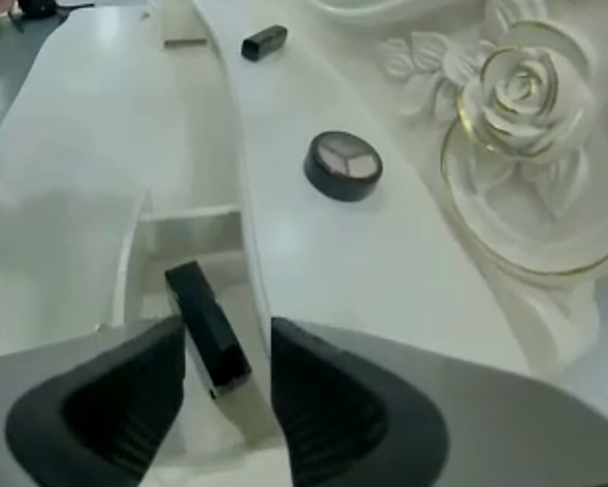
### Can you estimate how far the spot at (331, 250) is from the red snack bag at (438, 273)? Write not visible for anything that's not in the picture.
not visible

